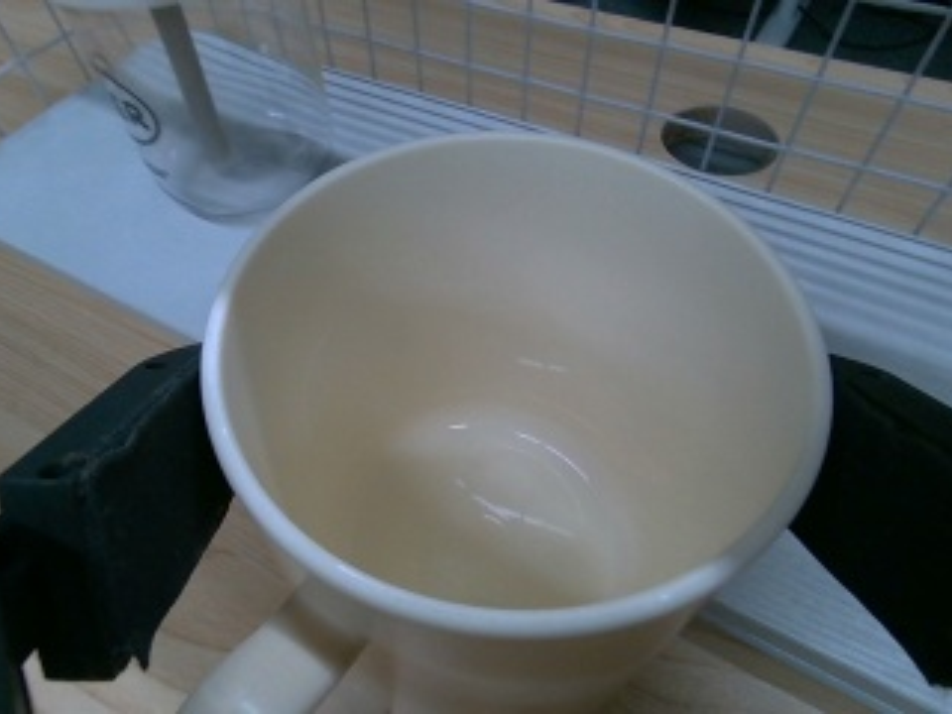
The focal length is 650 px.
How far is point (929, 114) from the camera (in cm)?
28.3
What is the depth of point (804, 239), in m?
0.221
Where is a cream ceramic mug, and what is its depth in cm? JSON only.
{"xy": [516, 373], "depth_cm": 14.9}
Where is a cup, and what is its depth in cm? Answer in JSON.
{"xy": [206, 66], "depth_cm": 18.7}
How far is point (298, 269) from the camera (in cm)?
10.3
